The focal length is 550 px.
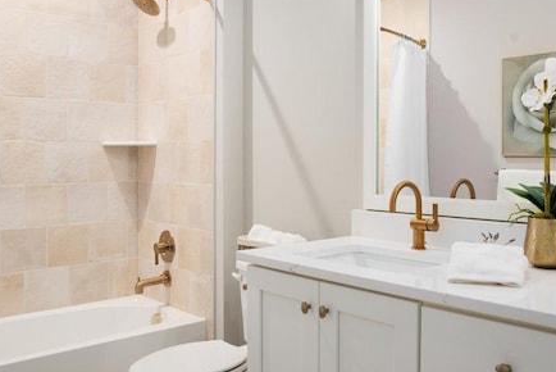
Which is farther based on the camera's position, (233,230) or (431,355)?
(233,230)

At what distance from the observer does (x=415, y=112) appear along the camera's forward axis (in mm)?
1870

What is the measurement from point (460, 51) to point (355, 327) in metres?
0.93

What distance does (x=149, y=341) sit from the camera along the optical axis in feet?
8.51

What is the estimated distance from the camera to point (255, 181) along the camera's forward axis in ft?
8.45

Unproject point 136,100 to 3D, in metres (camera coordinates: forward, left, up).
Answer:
(3.23, 0.81, 0.49)

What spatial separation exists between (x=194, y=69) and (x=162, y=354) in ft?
4.39

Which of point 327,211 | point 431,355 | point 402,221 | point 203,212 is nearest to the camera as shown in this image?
point 431,355

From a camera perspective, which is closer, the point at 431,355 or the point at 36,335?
the point at 431,355

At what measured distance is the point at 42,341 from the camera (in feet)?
9.29

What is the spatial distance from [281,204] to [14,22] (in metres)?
1.62

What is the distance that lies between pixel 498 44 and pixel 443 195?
51cm

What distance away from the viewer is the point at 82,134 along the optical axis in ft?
9.98

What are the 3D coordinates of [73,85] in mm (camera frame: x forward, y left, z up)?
(2992, 1079, 536)

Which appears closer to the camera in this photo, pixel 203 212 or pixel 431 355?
pixel 431 355

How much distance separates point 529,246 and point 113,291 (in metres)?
2.41

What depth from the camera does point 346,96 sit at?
2.12 m

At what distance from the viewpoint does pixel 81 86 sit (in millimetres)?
3021

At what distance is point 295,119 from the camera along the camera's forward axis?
92.9 inches

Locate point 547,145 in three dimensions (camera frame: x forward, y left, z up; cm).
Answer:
(144, -73, 11)

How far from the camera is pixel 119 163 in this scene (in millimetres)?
3178

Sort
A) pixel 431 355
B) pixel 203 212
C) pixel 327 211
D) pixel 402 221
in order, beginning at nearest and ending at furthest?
pixel 431 355, pixel 402 221, pixel 327 211, pixel 203 212

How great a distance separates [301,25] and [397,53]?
1.77 ft
